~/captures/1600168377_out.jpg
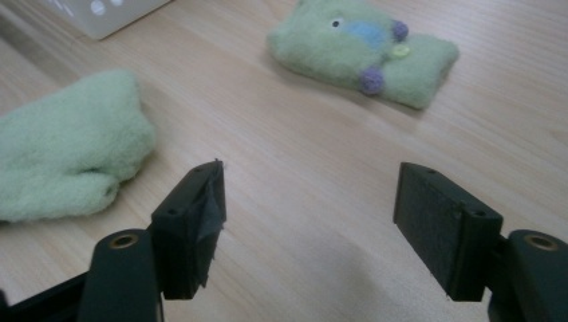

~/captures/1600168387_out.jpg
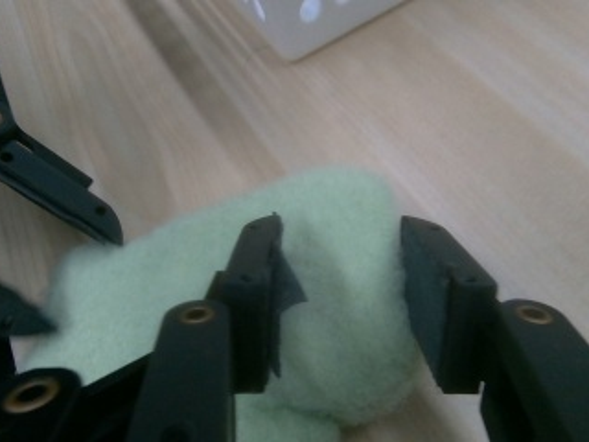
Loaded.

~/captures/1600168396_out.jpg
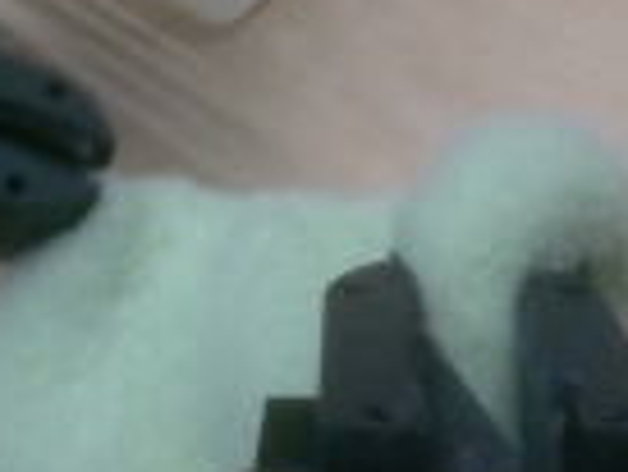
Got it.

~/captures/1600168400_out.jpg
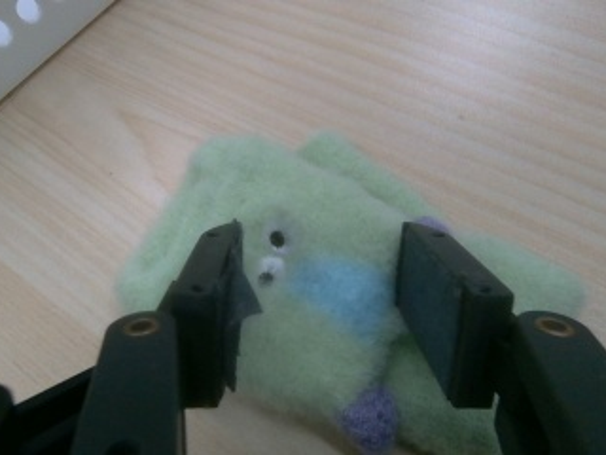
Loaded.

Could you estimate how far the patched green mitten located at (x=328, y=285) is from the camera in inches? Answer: 3.4 inches.
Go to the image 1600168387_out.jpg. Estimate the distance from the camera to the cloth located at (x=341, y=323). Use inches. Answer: It's roughly 3.2 inches from the lens.
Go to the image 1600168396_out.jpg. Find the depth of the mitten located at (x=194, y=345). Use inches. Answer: 5.3 inches, roughly.
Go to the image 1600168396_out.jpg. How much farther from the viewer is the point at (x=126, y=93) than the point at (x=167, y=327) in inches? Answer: About 3.5 inches further away.
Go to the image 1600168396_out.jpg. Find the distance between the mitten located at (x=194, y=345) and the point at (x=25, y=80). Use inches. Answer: Close to 2.1 inches.
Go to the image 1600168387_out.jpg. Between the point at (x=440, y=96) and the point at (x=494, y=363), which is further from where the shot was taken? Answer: Farther: the point at (x=440, y=96)
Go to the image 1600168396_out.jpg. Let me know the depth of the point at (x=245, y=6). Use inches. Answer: Close to 8.8 inches.
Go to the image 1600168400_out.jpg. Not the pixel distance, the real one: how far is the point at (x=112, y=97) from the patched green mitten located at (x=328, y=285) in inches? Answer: ~5.1 inches
